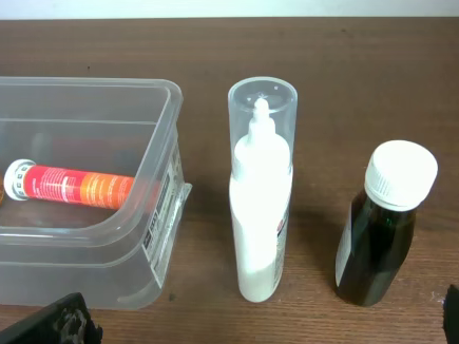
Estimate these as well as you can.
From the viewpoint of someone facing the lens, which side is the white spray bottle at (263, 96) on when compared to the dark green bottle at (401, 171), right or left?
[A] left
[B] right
[B] right
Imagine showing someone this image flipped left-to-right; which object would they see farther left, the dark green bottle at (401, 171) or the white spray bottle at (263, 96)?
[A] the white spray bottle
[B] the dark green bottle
[B] the dark green bottle
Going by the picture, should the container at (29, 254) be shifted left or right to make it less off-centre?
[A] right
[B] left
[A] right
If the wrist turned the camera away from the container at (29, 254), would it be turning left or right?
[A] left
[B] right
[B] right
